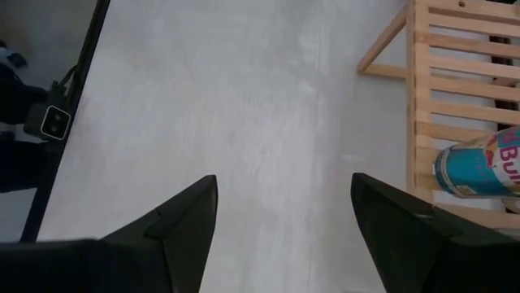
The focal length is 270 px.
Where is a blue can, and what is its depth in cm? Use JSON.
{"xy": [480, 166], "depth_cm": 20.5}
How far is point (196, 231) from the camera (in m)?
0.079
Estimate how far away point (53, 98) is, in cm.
38.9
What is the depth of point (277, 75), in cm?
46.7
